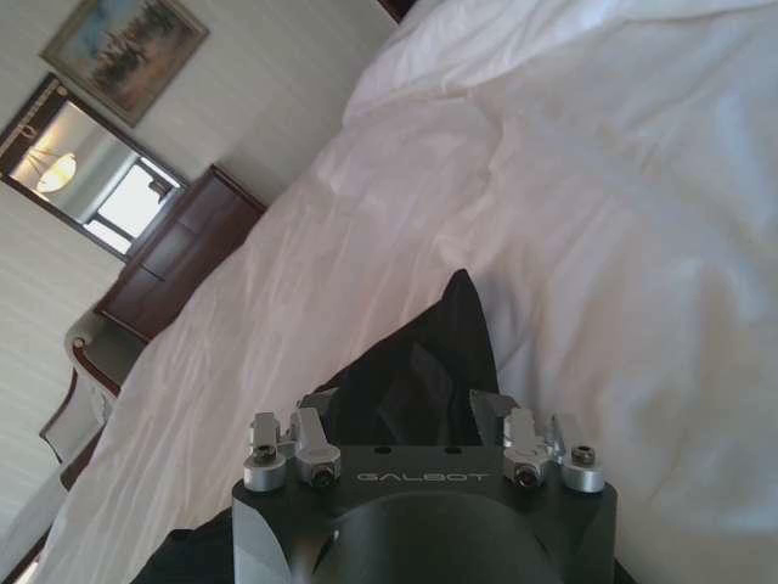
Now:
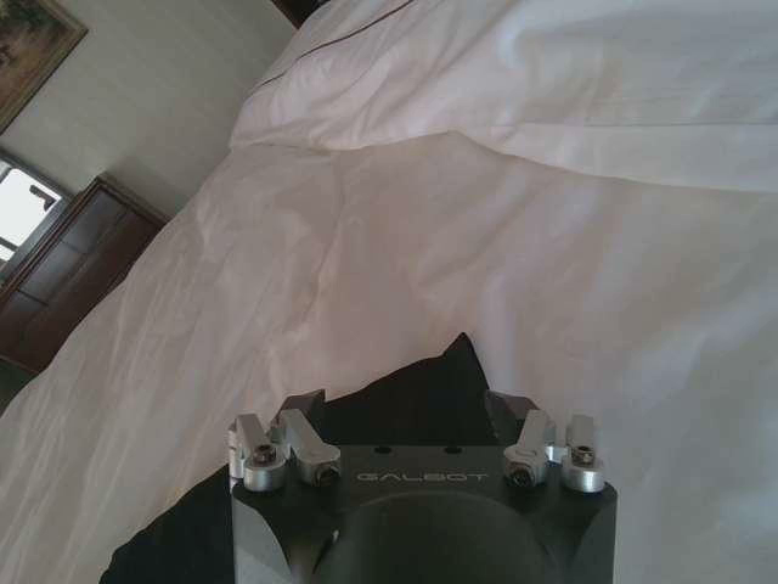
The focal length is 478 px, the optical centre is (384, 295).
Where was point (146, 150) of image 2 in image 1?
[253, 141]
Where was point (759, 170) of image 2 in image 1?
out of view
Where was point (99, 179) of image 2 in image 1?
[213, 166]
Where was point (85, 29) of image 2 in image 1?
[207, 31]
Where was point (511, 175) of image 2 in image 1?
[719, 27]
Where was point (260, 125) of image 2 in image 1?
[381, 89]
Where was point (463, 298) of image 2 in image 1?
[682, 125]
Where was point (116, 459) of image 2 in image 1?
[273, 353]
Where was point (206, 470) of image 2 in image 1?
[379, 337]
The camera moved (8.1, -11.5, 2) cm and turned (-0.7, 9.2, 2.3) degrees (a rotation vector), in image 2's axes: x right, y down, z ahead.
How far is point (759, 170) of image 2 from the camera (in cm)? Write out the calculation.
In image 1: out of view, so can't triangulate
Estimated depth: about 18.3 cm
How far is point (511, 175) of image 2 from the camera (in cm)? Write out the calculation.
In image 1: (719, 27)
Lens distortion: small
Corrected for the turn = (719, 27) rotated by (0.7, -9.2, -2.3) degrees = (607, 33)
Shift in y = 33 - 175 = -142 px
Pixels from centre = 33 - 295 = -262 px
Depth = (focal length * move down - pixels from centre * move ahead) / shift = (478 * (-11.5) - (-262) * 2) / (-142) = (-5497 - (-524)) / (-142) = -4973 / (-142) = 35.0 cm
